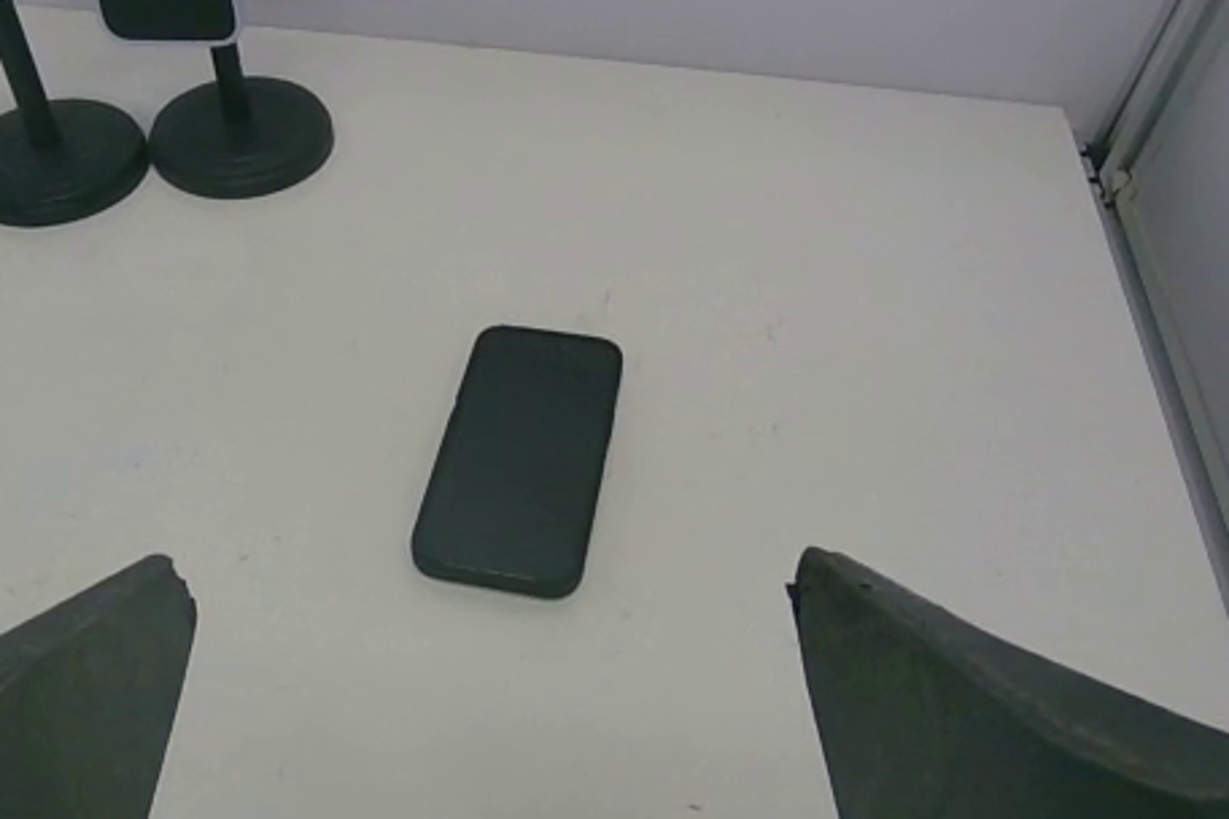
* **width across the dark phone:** 3.0 in
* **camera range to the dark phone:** 19.0 in
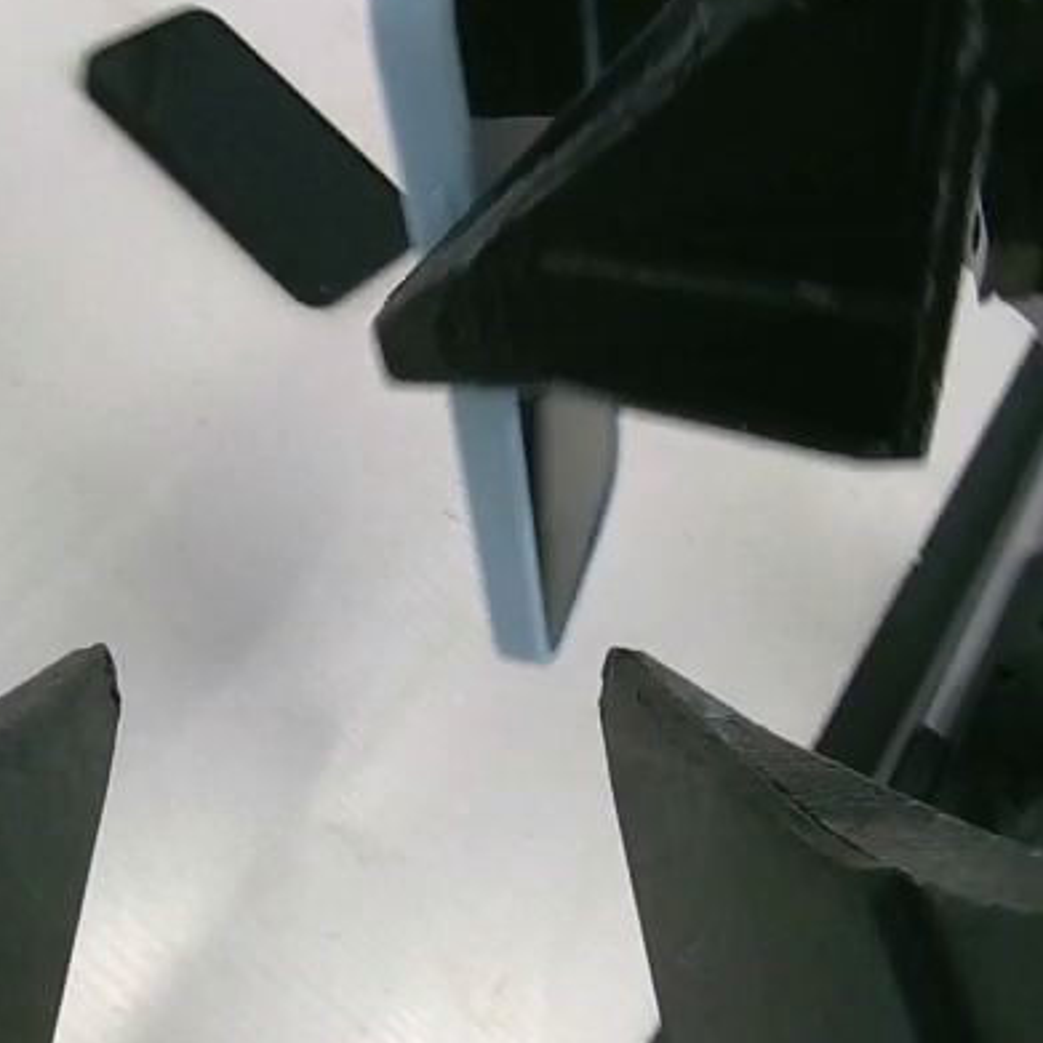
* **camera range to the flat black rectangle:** 17.4 in
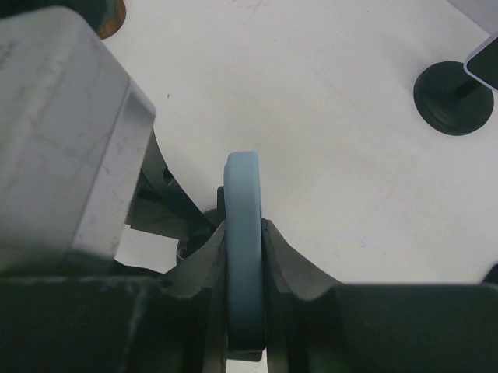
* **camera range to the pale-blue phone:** 4.3 in
